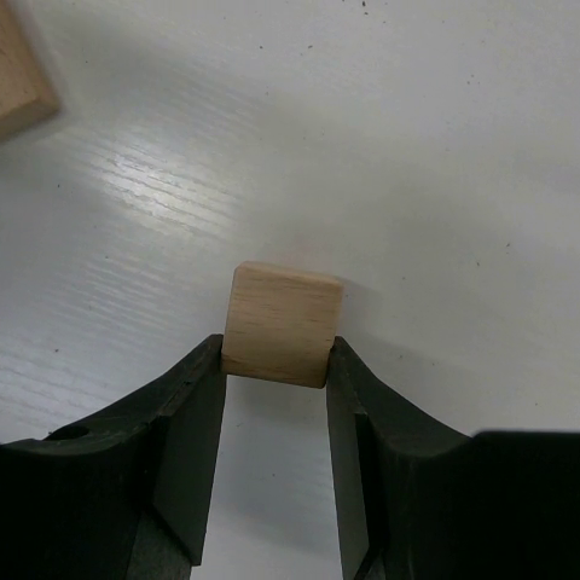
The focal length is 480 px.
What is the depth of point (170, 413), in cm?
8.5
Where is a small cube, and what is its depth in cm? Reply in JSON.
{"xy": [282, 311], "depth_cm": 13.2}
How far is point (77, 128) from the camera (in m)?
0.156
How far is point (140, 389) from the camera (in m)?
0.098
